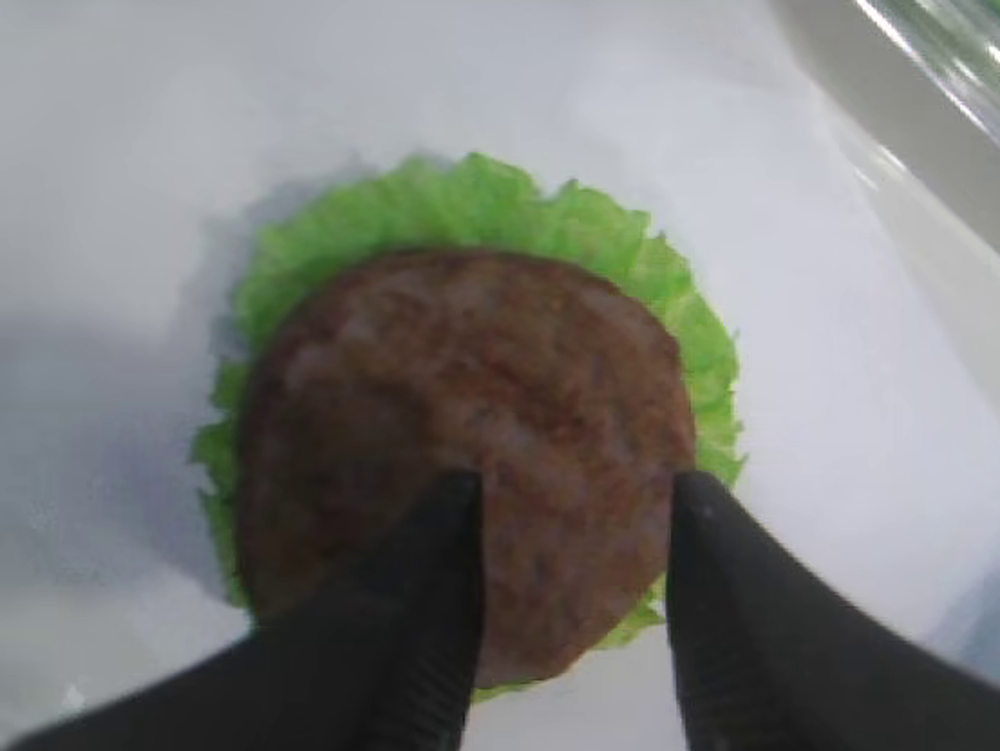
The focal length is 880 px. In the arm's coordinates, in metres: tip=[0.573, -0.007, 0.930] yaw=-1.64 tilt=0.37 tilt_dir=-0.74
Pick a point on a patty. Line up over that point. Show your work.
Patty: pixel (460, 429)
Going straight down, the gripper lands at: (521, 465)
Error right in the image ≈ -0.012 m
Error up in the image ≈ 0.008 m
Image right, in the arm's axes = (cos(yaw), sin(yaw)) = (cos(-1.64), sin(-1.64)) = (-0.069, -0.998)
Image up, in the arm's axes = (-sin(yaw), cos(yaw)) = (0.998, -0.069)
Move = error right × image right + error up × image up = -0.012 × (-0.069, -0.998) + 0.008 × (0.998, -0.069) = (0.009, 0.011) m
Goal = tip + move = (0.573, -0.007) + (0.009, 0.011) = (0.582, 0.004) m
Distance to move = √(0.009² + 0.011²) = 0.014 m
Lined up before moving (within 0.02 m)? 0.014 < 0.02, so yes
